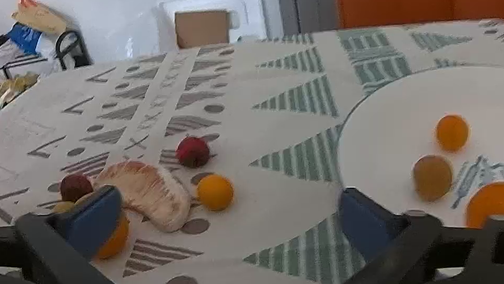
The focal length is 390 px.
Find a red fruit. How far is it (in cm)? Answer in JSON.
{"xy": [192, 152], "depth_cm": 28.6}
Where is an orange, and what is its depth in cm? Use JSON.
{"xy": [502, 197], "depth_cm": 15.3}
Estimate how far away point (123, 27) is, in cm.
179.3
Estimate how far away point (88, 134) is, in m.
0.367
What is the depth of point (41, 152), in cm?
35.7
